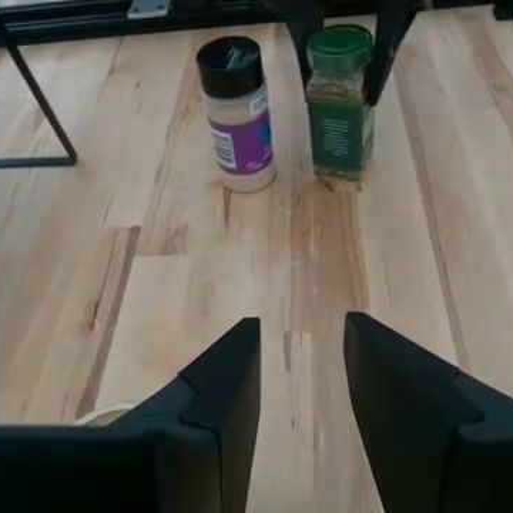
Input: will need to grip the dark-lidded jar seen at column 234, row 116, how wide is it
Output: 0.045 metres
Input: wondering how long the dark-lidded jar seen at column 234, row 116 is
Output: 0.117 metres
